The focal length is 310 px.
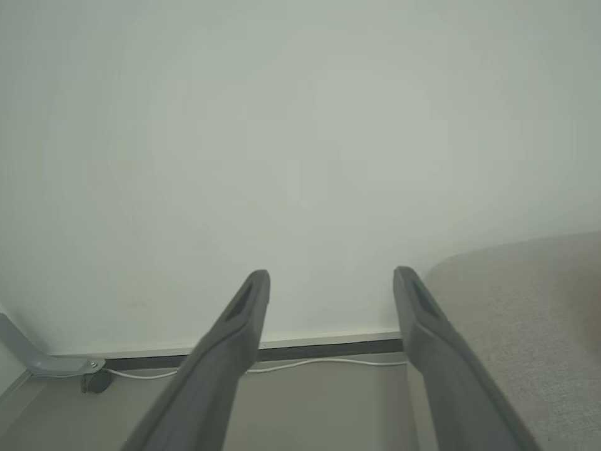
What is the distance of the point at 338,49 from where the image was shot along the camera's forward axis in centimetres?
44.9

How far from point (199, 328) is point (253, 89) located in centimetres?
55.0

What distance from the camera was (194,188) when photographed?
578 millimetres

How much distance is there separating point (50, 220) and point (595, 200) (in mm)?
1018

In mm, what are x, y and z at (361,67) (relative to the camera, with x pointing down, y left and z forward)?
(-226, -88, 454)

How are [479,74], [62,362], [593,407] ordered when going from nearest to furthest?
[593,407], [479,74], [62,362]

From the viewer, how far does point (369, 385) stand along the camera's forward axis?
0.64m

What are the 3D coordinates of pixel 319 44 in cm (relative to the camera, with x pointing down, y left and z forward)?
(-25.2, -2.7, 45.0)

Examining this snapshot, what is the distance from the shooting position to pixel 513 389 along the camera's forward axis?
0.22 meters

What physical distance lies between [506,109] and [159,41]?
1.705 ft

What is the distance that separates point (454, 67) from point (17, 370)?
45.57 inches

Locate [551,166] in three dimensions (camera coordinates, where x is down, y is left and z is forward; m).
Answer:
(-0.098, -0.408, 0.474)

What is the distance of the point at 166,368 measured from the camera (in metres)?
0.80

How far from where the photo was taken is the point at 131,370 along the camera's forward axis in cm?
82.2

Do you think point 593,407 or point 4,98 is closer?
point 593,407

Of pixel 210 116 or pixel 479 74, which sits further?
pixel 210 116

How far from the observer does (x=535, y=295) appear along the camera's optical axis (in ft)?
0.95

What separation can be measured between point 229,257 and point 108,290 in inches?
12.35

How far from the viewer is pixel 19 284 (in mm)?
744

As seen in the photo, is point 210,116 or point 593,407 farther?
point 210,116

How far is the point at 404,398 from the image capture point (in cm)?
59.3

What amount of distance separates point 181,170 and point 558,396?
1.910 ft

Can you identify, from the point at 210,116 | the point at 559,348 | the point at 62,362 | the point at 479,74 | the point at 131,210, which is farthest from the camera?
the point at 62,362
